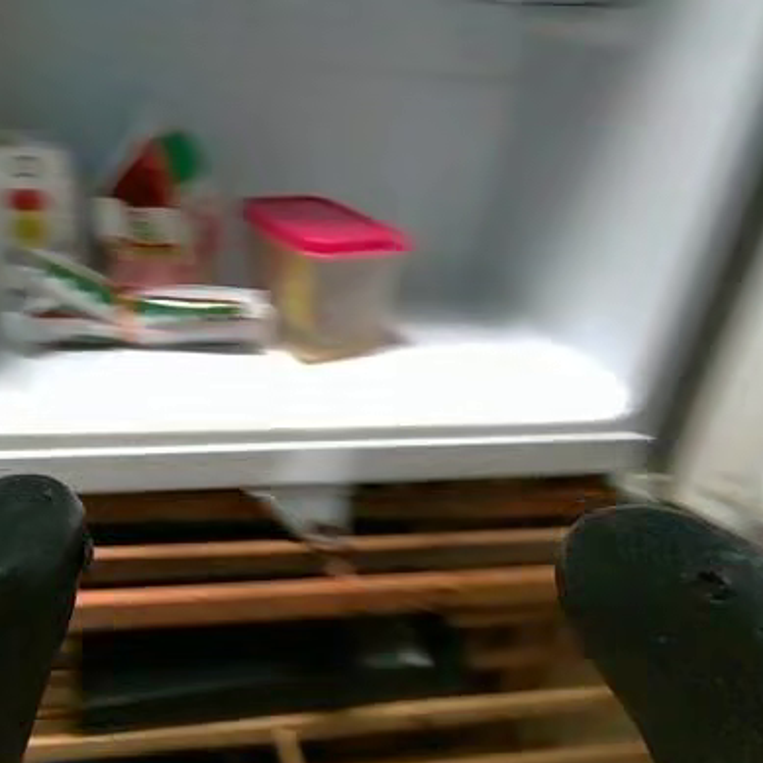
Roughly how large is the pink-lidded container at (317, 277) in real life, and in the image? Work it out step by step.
Real span: about 7.2 cm
Edge pixels: (264, 280), (398, 273)
Apparent span = sqrt((398 - 264)^2 + (280 - 273)^2) = 134 px
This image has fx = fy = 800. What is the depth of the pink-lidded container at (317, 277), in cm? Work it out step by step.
Distance from the camera = focal length * real span / apparent span = 800 * 7.2 / 134 = 43.0 cm
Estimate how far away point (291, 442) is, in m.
0.381
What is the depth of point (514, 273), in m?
0.506
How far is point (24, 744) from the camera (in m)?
0.084
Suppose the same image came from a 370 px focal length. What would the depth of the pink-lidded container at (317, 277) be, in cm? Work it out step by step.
Distance from the camera = focal length * real span / apparent span = 370 * 7.2 / 134 = 19.9 cm
